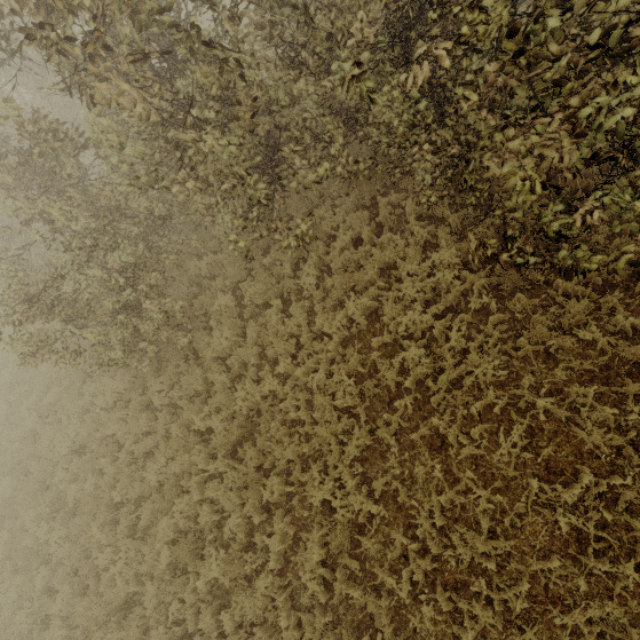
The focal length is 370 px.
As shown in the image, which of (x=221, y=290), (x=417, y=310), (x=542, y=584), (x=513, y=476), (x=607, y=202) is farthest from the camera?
(x=221, y=290)

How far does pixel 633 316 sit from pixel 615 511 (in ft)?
8.99

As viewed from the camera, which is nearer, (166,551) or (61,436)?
(166,551)

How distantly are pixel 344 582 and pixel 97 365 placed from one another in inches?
262

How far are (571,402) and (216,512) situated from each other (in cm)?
686

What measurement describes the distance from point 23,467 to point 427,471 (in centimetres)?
1195

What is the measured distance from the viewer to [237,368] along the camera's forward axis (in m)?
8.52

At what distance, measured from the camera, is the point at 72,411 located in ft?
34.9

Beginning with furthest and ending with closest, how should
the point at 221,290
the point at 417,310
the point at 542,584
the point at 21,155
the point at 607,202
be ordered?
the point at 221,290
the point at 21,155
the point at 417,310
the point at 542,584
the point at 607,202

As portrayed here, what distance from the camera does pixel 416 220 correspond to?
7856 millimetres

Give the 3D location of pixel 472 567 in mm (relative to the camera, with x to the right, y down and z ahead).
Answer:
(2190, 3566, 5409)

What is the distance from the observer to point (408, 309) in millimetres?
7202

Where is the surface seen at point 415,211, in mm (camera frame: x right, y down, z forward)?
(2005, -2312, 7786)

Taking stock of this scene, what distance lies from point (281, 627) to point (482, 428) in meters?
4.81

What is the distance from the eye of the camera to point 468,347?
21.3 ft

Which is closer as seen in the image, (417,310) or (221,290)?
(417,310)

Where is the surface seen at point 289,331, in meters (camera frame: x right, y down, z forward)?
(-0.70, 0.25, 8.13)

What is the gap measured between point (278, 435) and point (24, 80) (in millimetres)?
14847

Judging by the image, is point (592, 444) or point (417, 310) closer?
point (592, 444)

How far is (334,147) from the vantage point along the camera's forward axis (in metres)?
6.94

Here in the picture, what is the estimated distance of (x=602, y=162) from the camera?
398cm

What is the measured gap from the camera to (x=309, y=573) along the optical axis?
6234 millimetres

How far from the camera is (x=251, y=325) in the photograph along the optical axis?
880 cm
